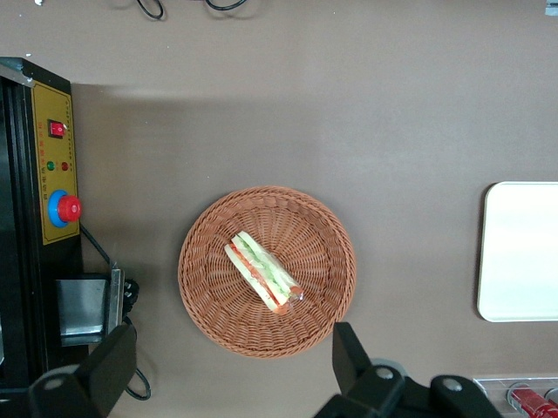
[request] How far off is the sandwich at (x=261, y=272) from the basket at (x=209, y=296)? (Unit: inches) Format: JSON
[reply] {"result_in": 5.3}
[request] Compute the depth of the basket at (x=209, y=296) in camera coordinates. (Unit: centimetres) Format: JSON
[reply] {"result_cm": 59.2}
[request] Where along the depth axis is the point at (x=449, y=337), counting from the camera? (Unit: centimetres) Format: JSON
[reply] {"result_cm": 64.3}
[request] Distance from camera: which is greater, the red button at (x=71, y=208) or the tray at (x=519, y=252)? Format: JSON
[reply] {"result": "tray"}
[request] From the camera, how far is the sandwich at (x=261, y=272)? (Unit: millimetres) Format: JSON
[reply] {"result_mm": 515}
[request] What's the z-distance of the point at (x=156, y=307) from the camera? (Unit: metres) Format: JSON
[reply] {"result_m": 0.611}
